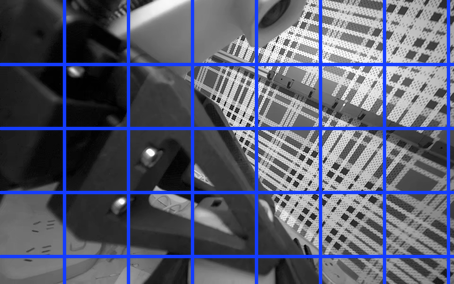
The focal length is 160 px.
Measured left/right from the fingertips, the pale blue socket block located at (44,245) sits 25.5 cm left.
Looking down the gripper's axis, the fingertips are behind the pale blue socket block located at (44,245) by 7.4 cm.
